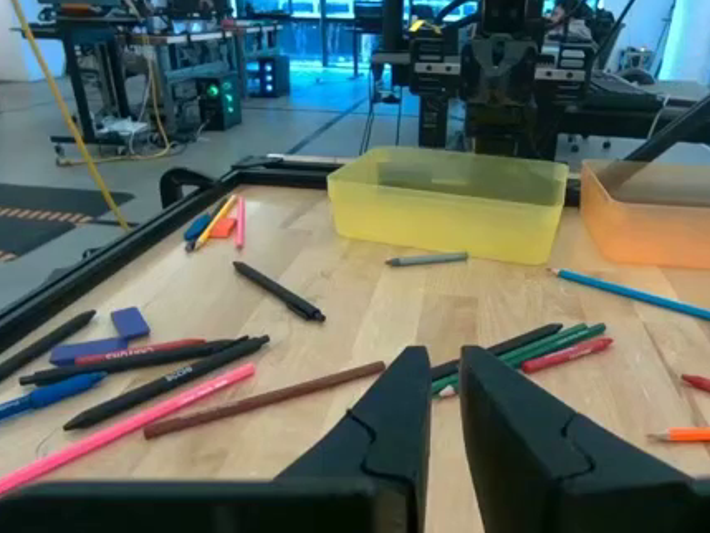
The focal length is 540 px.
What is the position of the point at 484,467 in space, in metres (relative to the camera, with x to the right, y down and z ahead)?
(0.021, 0.033, 0.084)

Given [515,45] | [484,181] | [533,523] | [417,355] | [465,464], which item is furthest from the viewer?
[484,181]

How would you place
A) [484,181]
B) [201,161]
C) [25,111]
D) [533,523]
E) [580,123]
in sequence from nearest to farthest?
[533,523], [484,181], [580,123], [201,161], [25,111]

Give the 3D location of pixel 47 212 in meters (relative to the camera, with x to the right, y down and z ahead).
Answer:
(-1.767, -0.308, 3.224)

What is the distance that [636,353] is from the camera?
396 mm

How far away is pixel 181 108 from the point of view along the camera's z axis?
4.87m

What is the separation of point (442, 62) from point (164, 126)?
175.62 inches

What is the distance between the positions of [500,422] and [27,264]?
2947 mm

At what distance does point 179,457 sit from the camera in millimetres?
313

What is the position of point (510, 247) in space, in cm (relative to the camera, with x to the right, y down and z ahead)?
(16.1, -2.0, 54.4)

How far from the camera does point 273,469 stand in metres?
0.30

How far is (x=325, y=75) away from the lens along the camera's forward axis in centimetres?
601.4

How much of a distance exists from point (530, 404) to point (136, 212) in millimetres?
3432

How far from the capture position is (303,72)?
6.05 metres

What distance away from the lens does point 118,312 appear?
45.5 cm

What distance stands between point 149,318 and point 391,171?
0.41 metres

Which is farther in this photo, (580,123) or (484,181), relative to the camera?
(580,123)

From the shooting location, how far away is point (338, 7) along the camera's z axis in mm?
5354

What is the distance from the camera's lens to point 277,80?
5823mm

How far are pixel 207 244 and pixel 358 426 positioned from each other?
55.6 cm

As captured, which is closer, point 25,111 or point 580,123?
point 580,123

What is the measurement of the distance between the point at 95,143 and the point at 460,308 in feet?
14.88

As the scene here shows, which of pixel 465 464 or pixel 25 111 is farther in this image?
pixel 25 111
